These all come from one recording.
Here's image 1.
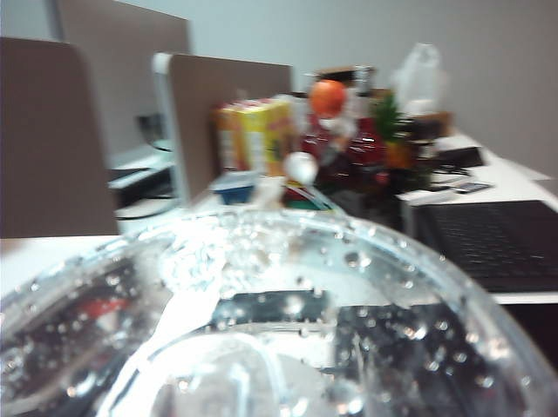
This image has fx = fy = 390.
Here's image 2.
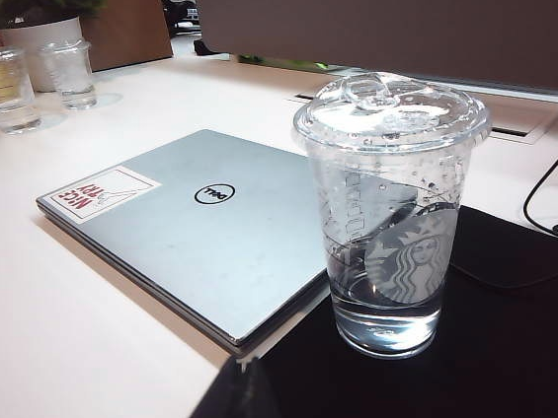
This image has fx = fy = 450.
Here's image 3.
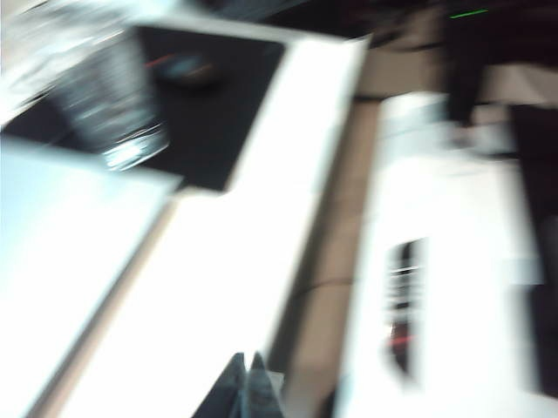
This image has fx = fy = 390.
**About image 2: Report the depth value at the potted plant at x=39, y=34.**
roughly 89.0 cm

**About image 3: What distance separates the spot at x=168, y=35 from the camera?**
roughly 64.1 cm

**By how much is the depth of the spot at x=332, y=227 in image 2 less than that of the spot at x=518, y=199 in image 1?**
50.7 cm

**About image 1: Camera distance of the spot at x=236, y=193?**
roughly 65.6 cm

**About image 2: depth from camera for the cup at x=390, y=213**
roughly 21.3 cm

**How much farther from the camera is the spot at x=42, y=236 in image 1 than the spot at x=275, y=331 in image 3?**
12.0 cm

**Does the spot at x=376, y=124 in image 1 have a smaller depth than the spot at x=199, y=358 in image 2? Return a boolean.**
false

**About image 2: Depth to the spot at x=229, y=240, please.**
roughly 37.6 cm

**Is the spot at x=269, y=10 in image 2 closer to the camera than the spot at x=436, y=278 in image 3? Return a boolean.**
false

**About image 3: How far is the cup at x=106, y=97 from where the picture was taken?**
roughly 36.1 cm

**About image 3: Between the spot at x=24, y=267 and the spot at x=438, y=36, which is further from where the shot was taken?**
the spot at x=438, y=36

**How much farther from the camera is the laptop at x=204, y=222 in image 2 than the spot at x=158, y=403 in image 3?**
13.1 cm

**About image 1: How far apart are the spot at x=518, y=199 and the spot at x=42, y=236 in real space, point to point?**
roughly 76.6 cm

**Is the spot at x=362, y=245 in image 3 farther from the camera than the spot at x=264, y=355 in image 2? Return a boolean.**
true

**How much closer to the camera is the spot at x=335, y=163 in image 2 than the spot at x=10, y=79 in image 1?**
18.4 cm

